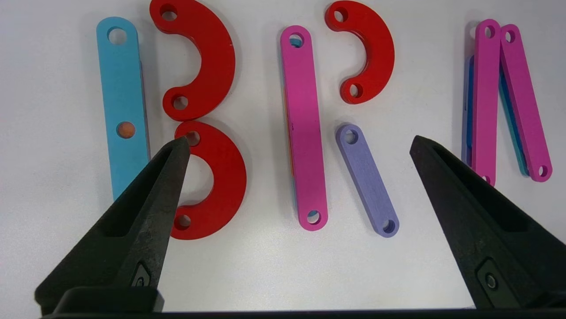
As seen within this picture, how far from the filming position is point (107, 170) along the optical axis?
16.7 cm

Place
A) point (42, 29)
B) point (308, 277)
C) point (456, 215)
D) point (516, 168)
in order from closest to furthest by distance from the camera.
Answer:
point (456, 215) → point (42, 29) → point (308, 277) → point (516, 168)

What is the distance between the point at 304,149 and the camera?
0.612ft

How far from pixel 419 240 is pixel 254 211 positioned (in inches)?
5.23

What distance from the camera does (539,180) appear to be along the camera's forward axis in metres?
0.23

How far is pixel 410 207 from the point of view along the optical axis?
8.54 inches

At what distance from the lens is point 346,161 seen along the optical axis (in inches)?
7.83

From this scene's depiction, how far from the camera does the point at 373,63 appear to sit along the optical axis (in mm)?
196

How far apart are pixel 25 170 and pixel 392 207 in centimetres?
23.0

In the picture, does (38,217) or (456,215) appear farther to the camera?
(38,217)

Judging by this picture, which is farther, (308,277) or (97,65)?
(308,277)

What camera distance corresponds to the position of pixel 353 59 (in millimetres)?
200

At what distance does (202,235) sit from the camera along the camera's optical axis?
174 millimetres

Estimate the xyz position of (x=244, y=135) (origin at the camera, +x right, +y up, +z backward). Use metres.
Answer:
(-0.023, 0.014, -0.185)

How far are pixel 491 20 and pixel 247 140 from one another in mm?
203

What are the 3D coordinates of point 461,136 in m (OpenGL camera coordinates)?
(0.144, 0.017, -0.225)

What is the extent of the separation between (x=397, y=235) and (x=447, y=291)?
6.7 centimetres

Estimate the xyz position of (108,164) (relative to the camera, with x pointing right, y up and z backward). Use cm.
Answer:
(-10.1, -0.4, -16.7)

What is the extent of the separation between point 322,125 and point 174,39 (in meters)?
0.11

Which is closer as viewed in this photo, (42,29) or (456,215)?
(456,215)

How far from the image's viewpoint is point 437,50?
0.22 metres

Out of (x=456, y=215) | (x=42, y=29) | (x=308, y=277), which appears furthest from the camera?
(x=308, y=277)

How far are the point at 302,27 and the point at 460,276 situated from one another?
0.751 feet
